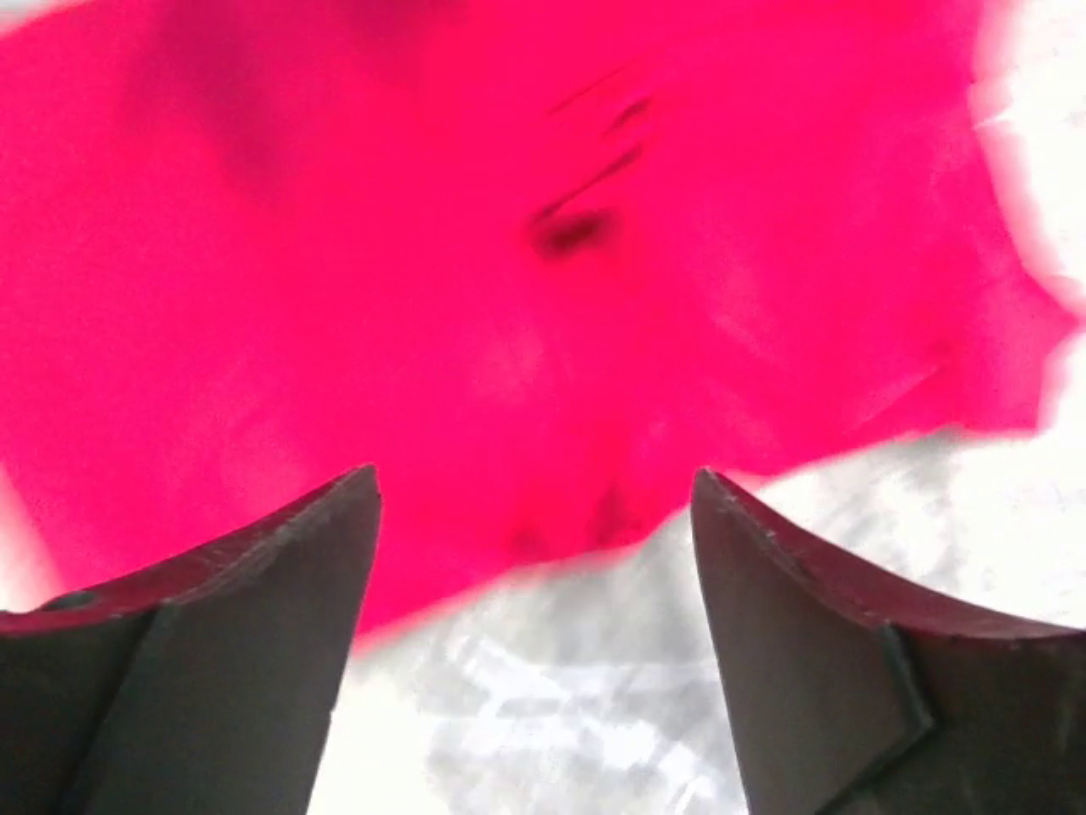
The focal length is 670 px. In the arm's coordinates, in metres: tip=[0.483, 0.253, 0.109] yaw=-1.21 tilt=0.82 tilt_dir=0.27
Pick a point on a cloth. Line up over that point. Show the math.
Cloth: pixel (552, 258)
Going straight down, the gripper lands at: (520, 443)
Gap right in the image ≈ 0.012 m
Gap up in the image ≈ 0.062 m
Image right, in the arm's axes = (cos(yaw), sin(yaw)) = (cos(-1.21), sin(-1.21)) = (0.353, -0.936)
Image up, in the arm's axes = (-sin(yaw), cos(yaw)) = (0.936, 0.353)
Move = gap right × image right + gap up × image up = 0.012 × (0.353, -0.936) + 0.062 × (0.936, 0.353) = (0.062, 0.011) m
Target = tip + move = (0.483, 0.253) + (0.062, 0.011) = (0.545, 0.264) m
Length of the move = √(0.062² + 0.011²) = 0.063 m
Lined up before moving (within 0.02 m)? 0.063 ≥ 0.02, so no
